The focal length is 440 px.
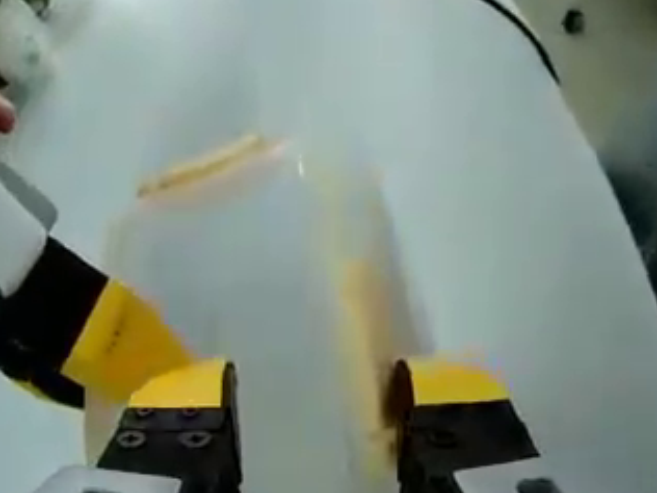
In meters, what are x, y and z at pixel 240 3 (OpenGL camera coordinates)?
(-0.075, 0.203, -0.326)

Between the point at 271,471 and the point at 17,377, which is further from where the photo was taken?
the point at 271,471

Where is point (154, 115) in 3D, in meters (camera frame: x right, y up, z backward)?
(-0.136, 0.099, -0.315)

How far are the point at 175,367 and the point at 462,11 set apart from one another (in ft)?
0.807

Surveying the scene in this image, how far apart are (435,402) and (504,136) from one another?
152 mm

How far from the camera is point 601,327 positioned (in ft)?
0.512

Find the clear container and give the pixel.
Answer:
(246,387)

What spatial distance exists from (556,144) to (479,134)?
0.040 m

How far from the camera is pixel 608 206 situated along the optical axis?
16.9 cm

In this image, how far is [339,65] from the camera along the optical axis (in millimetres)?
257

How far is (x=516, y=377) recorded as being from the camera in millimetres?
165

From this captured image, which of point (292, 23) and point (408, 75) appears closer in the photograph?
point (408, 75)

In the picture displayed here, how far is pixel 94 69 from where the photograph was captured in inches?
15.53

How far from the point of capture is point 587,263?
16.7 cm

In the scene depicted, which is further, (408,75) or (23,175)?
(23,175)

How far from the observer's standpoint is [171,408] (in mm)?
84

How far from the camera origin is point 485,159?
20.1cm

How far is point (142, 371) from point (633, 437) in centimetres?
17.8
